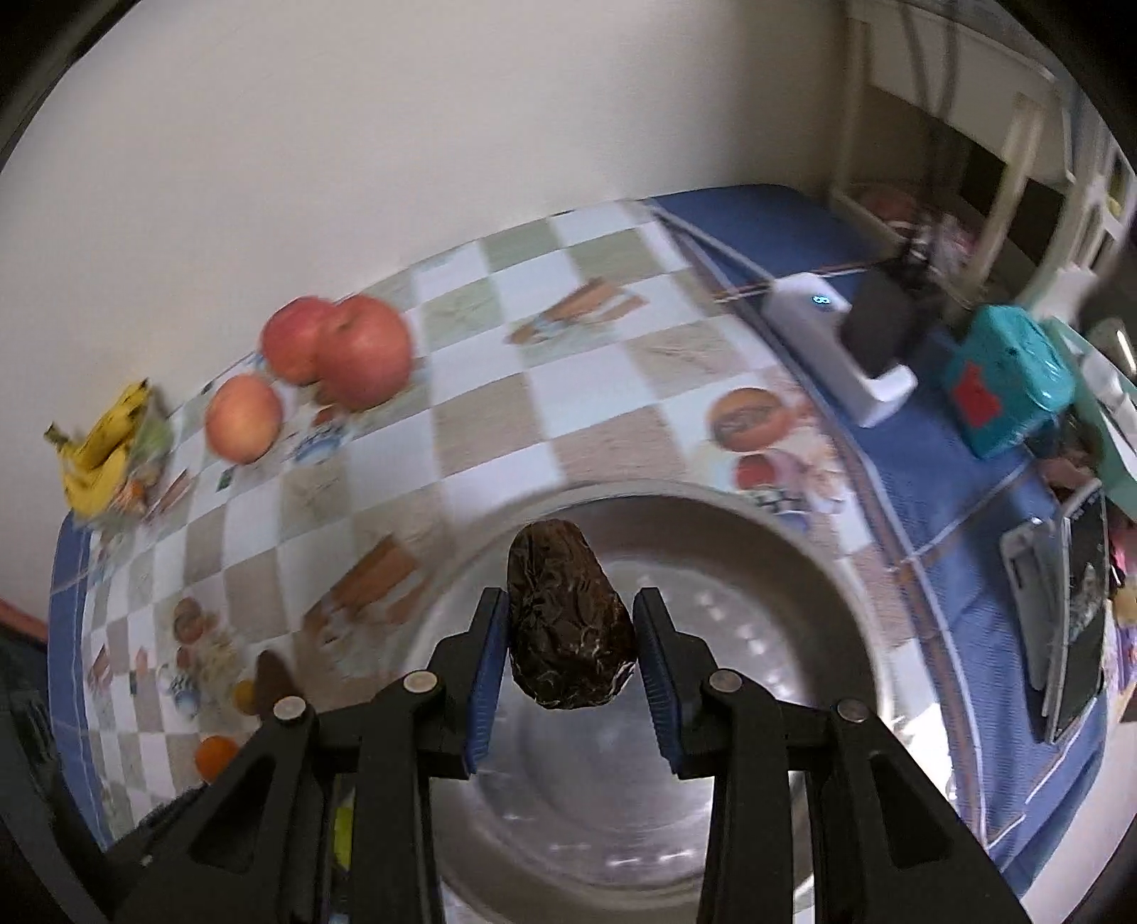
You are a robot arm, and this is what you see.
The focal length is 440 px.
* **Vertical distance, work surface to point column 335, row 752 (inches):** 5.7
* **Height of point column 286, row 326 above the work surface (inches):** 1.7
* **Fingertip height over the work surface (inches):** 3.2
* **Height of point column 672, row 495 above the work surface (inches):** 1.0
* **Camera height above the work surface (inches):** 8.4
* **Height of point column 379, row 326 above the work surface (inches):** 1.6
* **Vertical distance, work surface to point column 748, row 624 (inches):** 0.0
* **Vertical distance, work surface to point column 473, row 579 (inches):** 0.8
